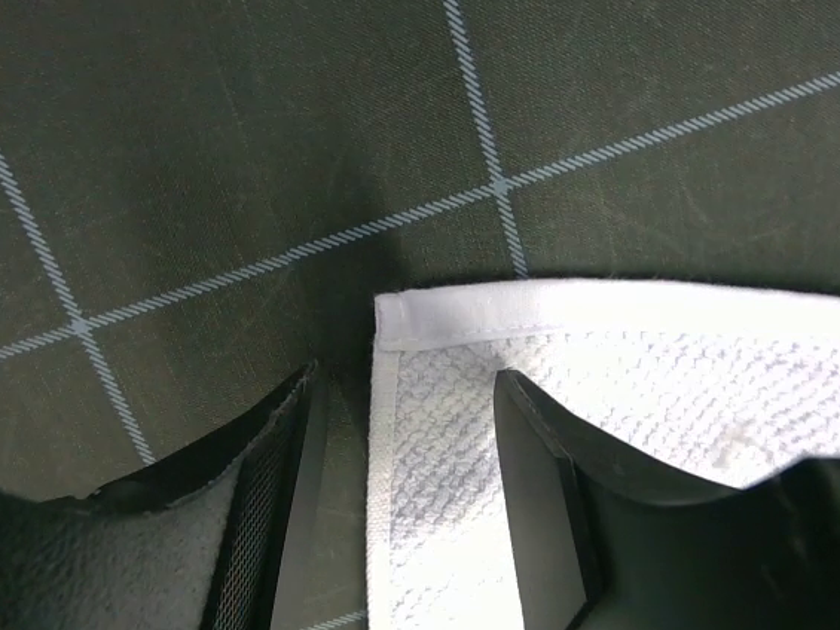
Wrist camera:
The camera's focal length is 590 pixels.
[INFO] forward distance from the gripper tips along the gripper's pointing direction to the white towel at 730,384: 6 millimetres
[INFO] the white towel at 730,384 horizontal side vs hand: right
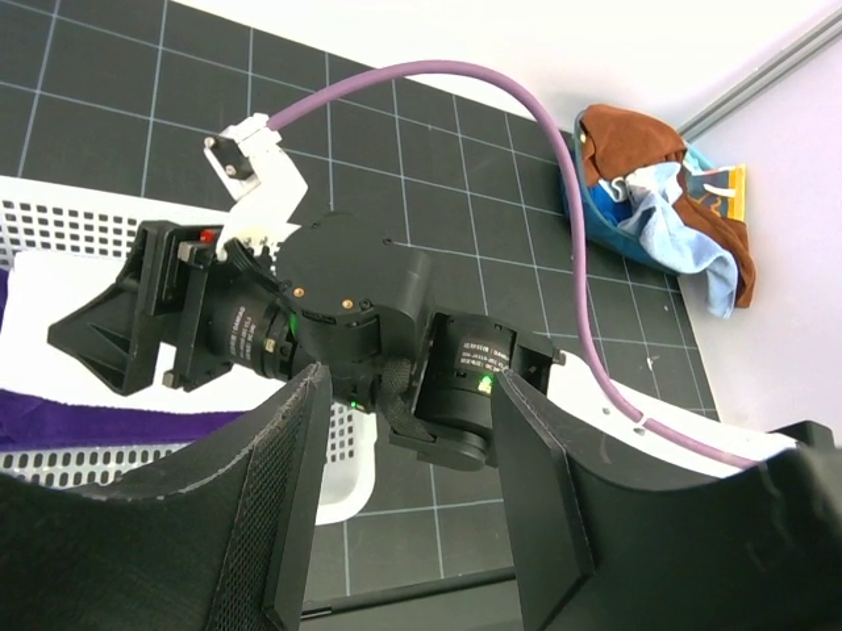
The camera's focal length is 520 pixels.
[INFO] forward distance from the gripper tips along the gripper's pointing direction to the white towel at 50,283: 214 millimetres
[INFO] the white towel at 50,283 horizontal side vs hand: left
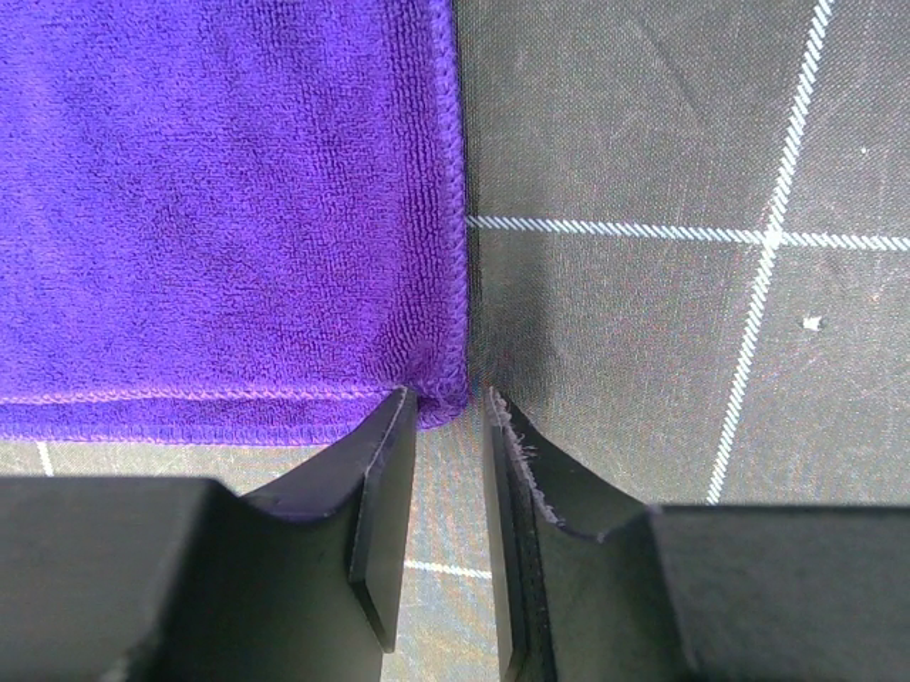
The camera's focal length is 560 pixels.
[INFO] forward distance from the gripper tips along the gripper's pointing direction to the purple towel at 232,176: 37 millimetres
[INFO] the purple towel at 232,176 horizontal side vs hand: left
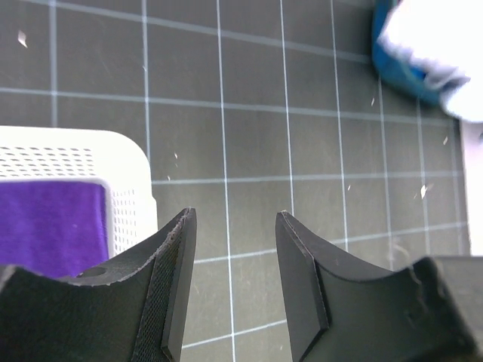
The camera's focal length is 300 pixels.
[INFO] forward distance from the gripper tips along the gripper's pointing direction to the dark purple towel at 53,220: 89 millimetres
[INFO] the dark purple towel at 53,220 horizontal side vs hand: left
